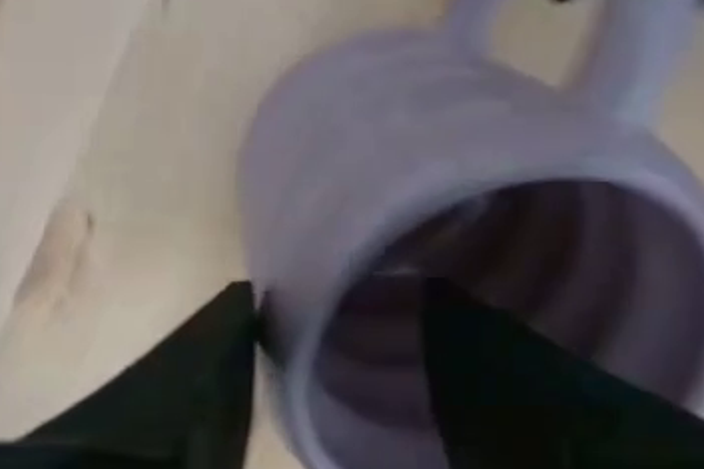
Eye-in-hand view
(1) Would a leftward swipe starting at the handle at (645, 26), as seen by the camera, head toward the lilac mug at (473, 136)?
Solution: yes
(2) A curtain drawn sideways across the camera's view hides the lilac mug at (473, 136) sooner than the handle at (645, 26). Was it drawn from the left or right?
Solution: left
(3) With a gradient filter shading the upper part of the frame, which of the lilac mug at (473, 136) or the handle at (645, 26) receives heavier shading?
Solution: the handle
